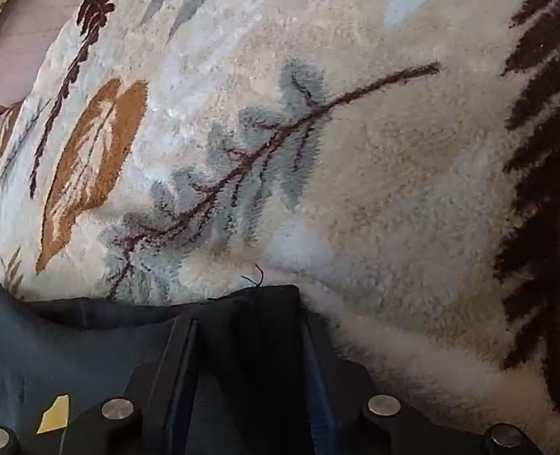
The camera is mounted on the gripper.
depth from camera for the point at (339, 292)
approximately 5 in
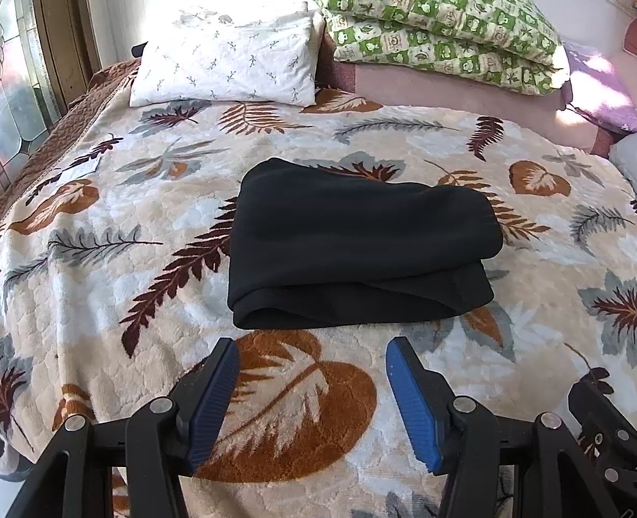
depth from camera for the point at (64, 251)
approximately 10 in
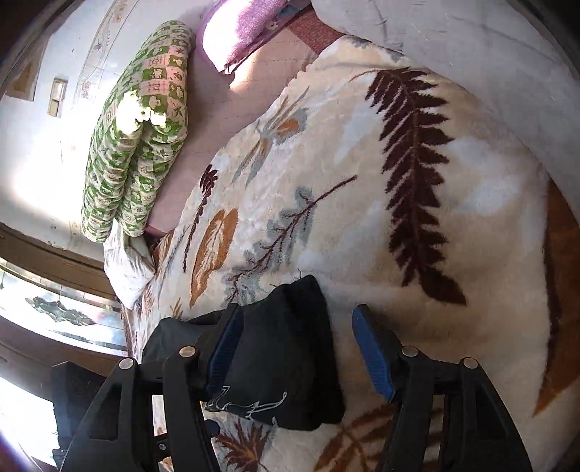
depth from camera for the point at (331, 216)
approximately 6 in
